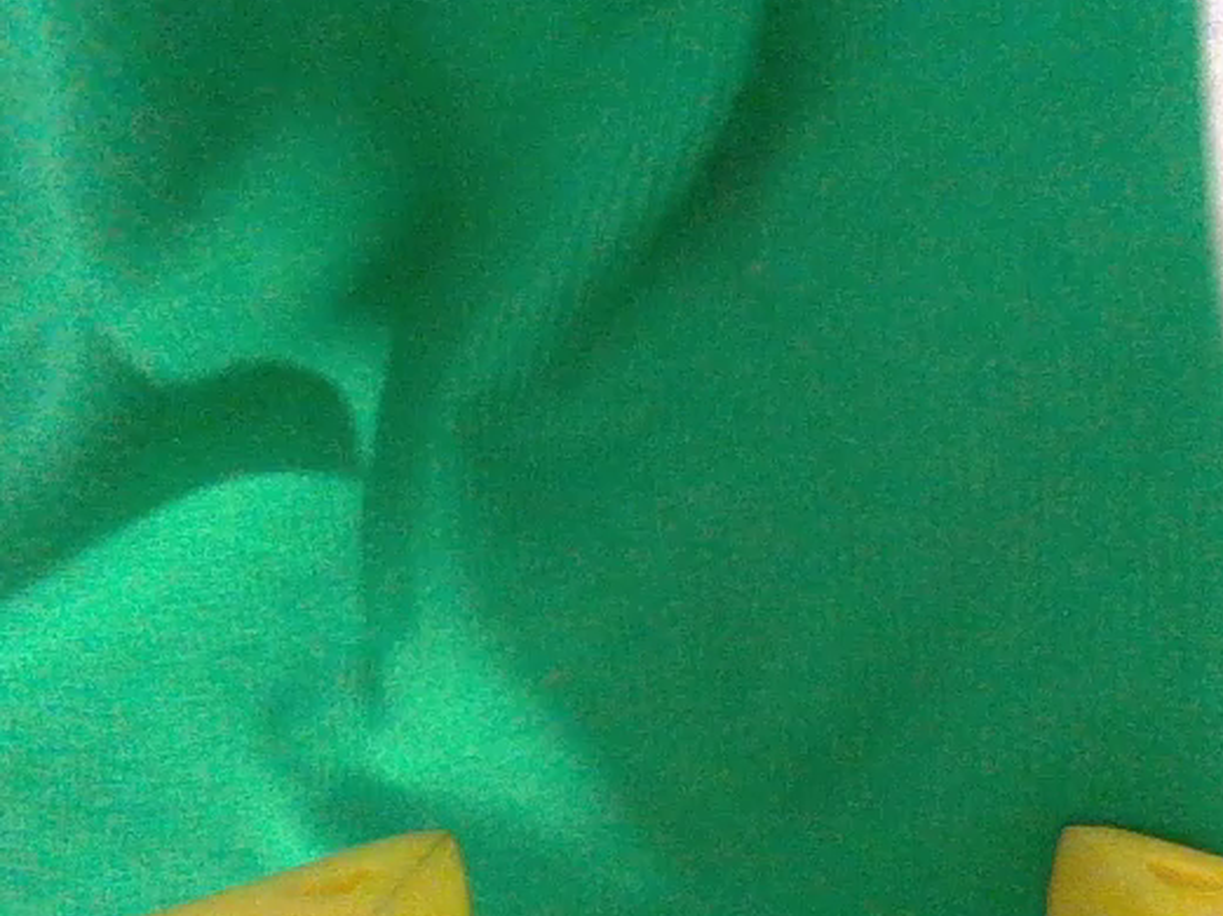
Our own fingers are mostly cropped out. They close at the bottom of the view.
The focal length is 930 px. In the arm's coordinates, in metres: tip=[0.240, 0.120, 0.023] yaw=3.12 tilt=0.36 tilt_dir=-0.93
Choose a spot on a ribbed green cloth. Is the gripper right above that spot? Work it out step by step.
Ribbed green cloth: pixel (623, 423)
Spot straight below the gripper: (770, 841)
Error right in the picture: about -0.014 m
Error up in the picture: about 0.045 m
Picture right, in the arm's axes = (cos(yaw), sin(yaw)) = (cos(3.12), sin(3.12)) = (-1.000, 0.022)
Picture up, in the arm's axes = (-sin(yaw), cos(yaw)) = (-0.022, -1.000)
Move = error right * picture right + error up * picture up = -0.014 * (-1.000, 0.022) + 0.045 * (-0.022, -1.000) = (0.013, -0.045) m
Goal = tip + move = (0.240, 0.120) + (0.013, -0.045) = (0.253, 0.075) m
Length of the move = sqrt(0.013^2 + (-0.045)^2) = 0.047 m
Lined up (within 0.02 m)? 0.047 >= 0.02, so no
